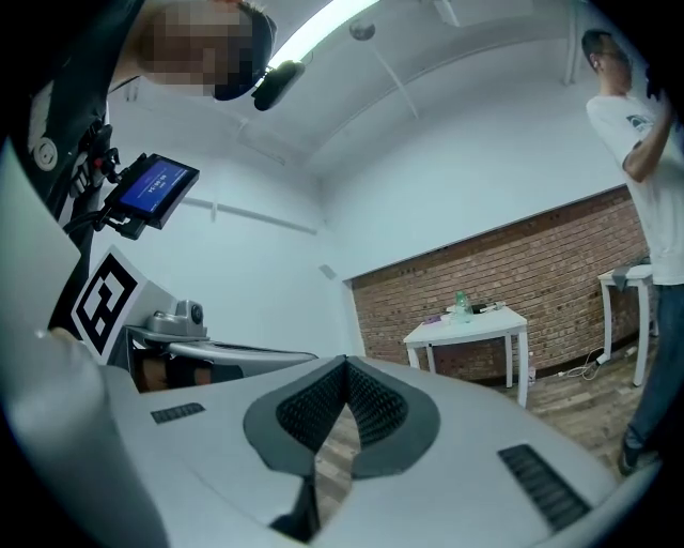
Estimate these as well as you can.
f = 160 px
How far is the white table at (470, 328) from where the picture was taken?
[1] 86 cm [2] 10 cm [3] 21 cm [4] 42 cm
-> 1
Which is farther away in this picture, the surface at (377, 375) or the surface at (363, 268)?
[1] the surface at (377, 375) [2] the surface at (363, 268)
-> 2
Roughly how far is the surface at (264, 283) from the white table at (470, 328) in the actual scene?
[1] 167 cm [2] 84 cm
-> 1
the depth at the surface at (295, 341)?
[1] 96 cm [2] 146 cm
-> 2
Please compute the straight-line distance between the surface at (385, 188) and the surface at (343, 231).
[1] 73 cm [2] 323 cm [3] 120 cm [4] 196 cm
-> 1
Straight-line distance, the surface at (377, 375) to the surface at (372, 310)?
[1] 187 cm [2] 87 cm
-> 1
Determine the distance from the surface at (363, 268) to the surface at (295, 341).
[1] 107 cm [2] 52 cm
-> 1
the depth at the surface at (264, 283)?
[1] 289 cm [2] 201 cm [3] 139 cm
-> 3
